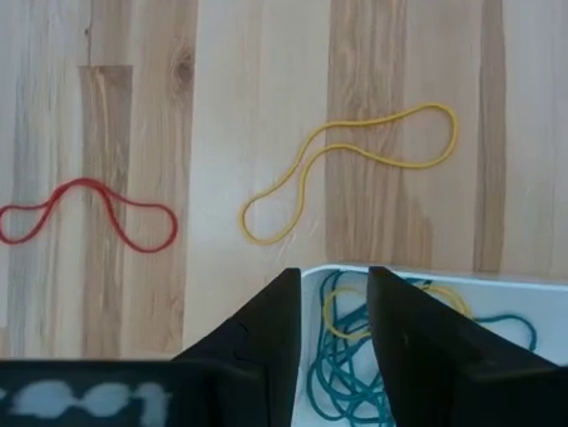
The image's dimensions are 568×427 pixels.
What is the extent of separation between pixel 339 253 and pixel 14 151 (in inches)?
9.35

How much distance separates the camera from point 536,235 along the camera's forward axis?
22.9 cm

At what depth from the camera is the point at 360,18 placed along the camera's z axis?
24.9cm

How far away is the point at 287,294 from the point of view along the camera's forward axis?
0.088m

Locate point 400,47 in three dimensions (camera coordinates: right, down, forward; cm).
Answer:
(7.1, -10.1, 24.4)

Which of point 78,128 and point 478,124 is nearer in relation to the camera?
point 478,124

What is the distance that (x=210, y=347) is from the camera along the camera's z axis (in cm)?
6.6

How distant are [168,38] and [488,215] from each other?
0.232 meters

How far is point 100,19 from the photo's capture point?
0.281 meters

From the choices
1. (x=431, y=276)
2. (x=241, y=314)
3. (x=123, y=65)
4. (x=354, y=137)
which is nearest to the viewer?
(x=241, y=314)

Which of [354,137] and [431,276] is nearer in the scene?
[431,276]

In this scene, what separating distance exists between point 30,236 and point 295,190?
18.8cm

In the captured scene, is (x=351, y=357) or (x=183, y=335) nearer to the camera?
(x=351, y=357)

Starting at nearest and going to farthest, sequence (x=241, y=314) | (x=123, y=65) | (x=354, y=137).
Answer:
(x=241, y=314) → (x=354, y=137) → (x=123, y=65)

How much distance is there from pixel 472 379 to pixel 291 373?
0.037 meters

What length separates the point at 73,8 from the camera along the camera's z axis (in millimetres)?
285

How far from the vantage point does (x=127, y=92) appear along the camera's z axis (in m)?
0.277

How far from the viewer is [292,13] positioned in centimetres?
25.7

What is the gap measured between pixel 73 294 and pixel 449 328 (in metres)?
0.275

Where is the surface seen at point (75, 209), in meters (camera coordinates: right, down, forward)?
(-0.142, -0.003, 0.282)

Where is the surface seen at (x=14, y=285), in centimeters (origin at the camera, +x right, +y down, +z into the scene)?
(-18.9, 5.1, 29.0)

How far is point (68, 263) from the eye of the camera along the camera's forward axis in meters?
0.283

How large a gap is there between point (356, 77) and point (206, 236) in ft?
0.453
